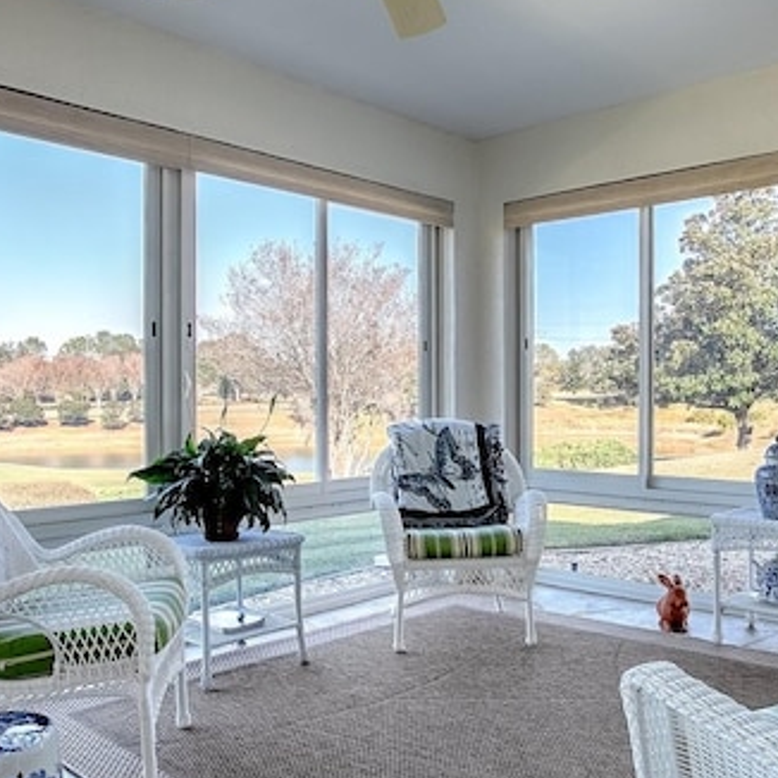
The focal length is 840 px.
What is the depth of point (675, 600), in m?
3.86
